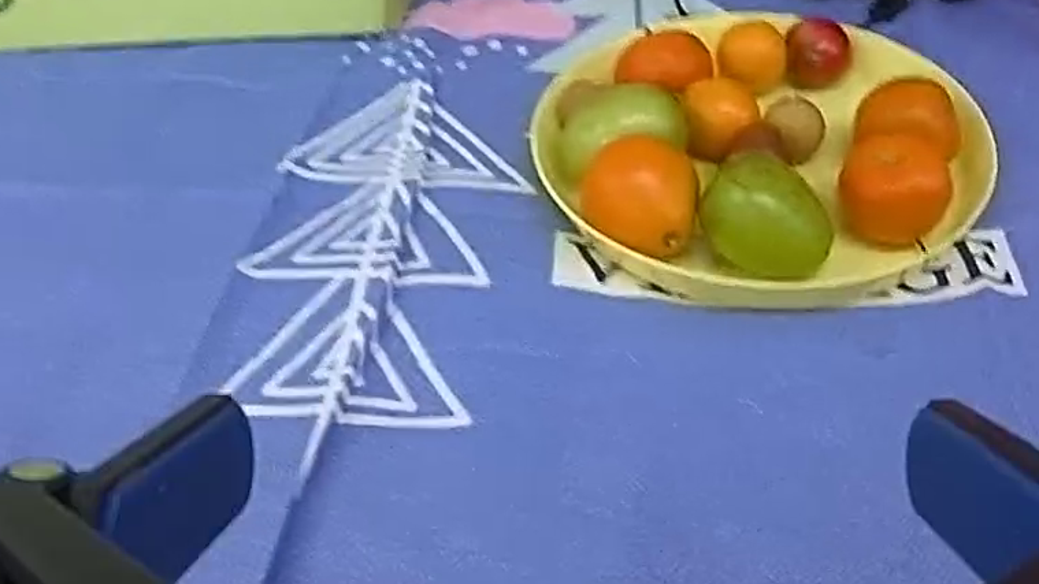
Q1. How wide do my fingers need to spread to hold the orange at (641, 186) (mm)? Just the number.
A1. 40

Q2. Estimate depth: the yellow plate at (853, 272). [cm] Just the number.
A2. 34.7

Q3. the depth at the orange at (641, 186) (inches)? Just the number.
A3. 13.5

